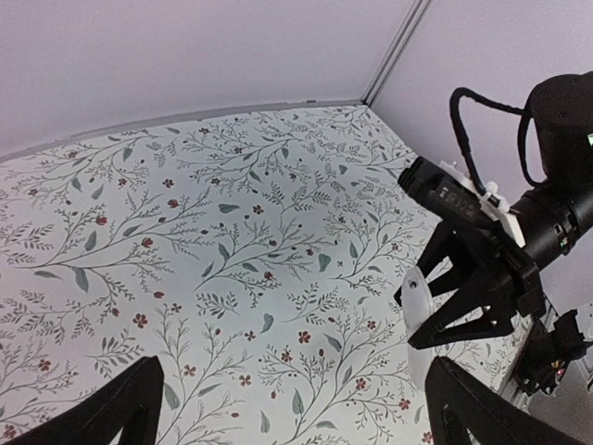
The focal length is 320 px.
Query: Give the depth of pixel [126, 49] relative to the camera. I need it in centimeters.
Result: About 40.2 cm.
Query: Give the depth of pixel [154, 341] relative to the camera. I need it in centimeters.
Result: About 30.9 cm.
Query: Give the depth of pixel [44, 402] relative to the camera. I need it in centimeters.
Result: About 21.8 cm.
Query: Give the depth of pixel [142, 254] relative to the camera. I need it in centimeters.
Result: About 36.6 cm.
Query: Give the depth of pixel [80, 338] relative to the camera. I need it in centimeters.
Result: About 27.6 cm.
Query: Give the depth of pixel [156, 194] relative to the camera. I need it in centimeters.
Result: About 42.7 cm.
